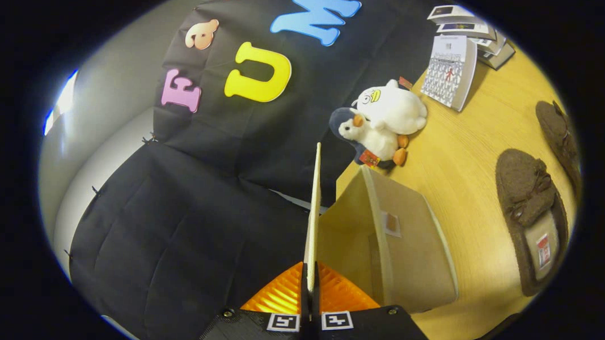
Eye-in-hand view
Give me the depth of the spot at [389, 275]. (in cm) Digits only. 13.7
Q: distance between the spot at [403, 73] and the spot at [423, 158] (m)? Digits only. 0.498
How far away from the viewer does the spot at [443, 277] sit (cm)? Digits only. 16.1
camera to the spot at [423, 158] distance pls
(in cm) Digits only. 38.1
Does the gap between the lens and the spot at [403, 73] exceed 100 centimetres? No
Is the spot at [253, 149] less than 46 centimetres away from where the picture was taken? No
